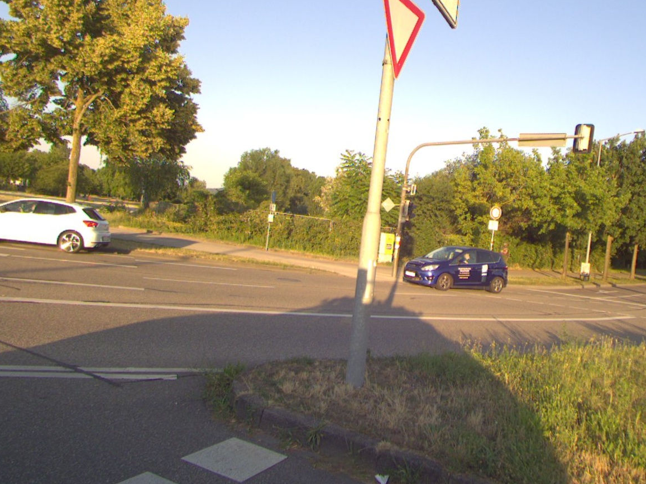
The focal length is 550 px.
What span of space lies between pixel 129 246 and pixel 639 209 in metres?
34.2

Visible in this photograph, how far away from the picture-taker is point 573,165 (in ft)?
107

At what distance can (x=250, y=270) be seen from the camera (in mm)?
19090

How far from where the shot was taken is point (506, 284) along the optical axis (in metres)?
20.3

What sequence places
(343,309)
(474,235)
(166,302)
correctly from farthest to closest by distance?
1. (474,235)
2. (343,309)
3. (166,302)

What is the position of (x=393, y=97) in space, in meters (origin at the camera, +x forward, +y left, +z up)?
(4.81, -0.63, 1.23)

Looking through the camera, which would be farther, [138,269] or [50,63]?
[50,63]

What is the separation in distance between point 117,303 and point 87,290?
1382 mm

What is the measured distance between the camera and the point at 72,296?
30.9ft

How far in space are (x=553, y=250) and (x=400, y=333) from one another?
40348 millimetres

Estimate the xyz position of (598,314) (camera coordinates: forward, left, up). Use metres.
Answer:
(15.89, -8.38, -2.12)

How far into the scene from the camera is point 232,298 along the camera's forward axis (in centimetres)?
1133

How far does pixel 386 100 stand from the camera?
475 cm

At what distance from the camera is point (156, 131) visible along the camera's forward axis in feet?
73.7

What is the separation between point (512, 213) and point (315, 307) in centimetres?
2780

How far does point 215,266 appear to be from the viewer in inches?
747

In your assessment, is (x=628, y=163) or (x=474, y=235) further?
(x=628, y=163)

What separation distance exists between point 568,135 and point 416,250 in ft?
50.5

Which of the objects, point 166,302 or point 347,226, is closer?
point 166,302

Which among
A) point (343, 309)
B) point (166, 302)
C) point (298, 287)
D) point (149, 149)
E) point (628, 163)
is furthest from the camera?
point (628, 163)

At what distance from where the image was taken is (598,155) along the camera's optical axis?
1520 inches

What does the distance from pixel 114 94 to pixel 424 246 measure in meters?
18.6

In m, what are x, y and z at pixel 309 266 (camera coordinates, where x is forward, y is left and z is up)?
(22.76, 0.49, -0.94)
